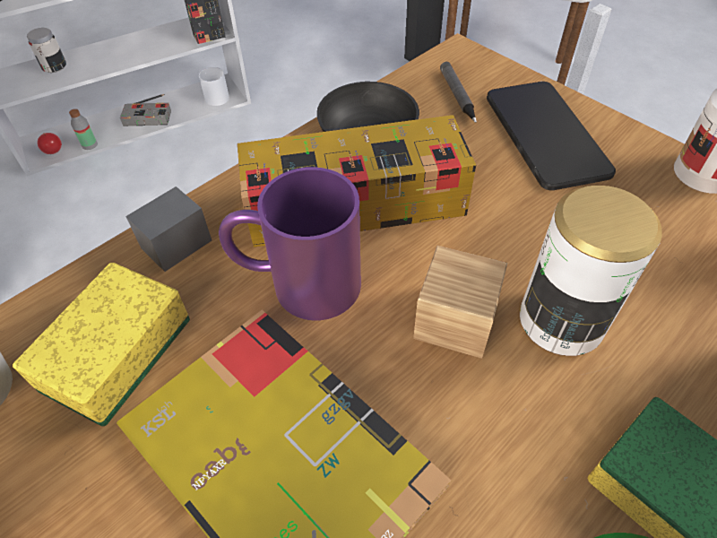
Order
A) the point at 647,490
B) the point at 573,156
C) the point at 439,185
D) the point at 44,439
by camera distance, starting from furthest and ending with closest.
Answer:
the point at 573,156 → the point at 439,185 → the point at 44,439 → the point at 647,490

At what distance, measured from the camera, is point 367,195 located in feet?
1.624

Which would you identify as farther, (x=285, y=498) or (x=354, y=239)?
(x=354, y=239)

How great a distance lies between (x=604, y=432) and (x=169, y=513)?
30.0 cm

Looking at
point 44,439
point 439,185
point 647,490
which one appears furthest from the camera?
point 439,185

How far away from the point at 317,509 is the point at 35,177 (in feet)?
6.235

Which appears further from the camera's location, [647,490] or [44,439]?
[44,439]

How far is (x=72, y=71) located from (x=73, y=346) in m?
1.703

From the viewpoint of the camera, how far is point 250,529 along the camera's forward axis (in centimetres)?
36.3

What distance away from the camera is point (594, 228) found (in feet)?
1.198

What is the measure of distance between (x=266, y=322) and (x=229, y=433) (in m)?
0.092

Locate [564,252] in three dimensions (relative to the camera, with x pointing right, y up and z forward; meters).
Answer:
(0.131, 0.011, 0.372)

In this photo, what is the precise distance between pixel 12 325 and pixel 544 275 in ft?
1.368

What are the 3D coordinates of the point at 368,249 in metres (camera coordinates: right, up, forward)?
(0.009, 0.017, 0.517)

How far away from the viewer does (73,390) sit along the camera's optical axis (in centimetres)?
39.2

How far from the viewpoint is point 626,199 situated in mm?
380

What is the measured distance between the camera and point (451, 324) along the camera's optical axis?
1.397 ft

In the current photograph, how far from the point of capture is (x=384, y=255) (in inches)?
20.17

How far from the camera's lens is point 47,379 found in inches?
15.66

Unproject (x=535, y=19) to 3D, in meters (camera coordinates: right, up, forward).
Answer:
(0.744, 1.049, 2.458)

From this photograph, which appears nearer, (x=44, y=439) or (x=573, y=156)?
(x=44, y=439)

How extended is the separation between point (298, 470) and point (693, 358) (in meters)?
0.307

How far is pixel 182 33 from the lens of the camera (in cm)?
194.5
